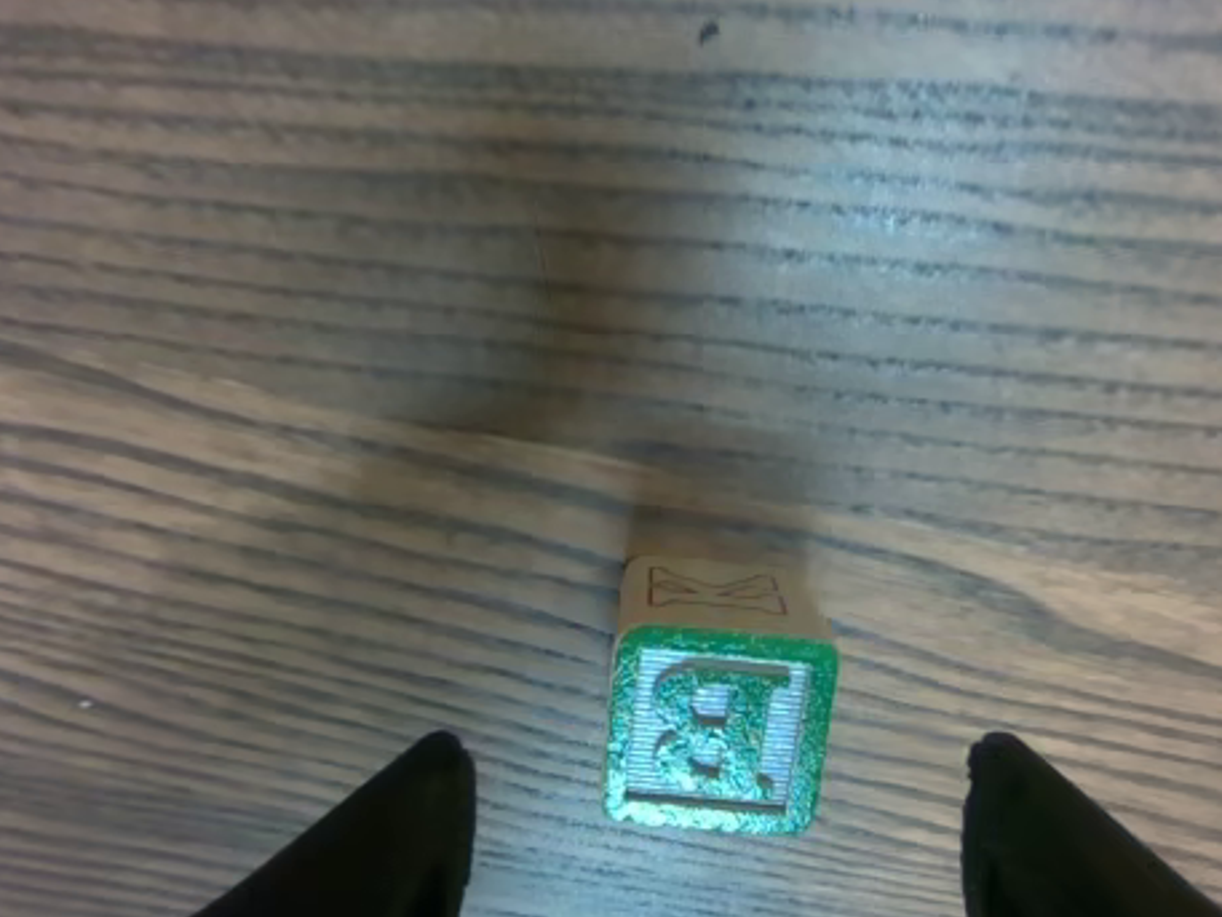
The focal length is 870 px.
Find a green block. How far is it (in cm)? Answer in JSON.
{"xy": [723, 691], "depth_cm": 11.5}
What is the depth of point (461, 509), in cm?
13.9
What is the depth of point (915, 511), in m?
0.14
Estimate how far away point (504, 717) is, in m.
0.15
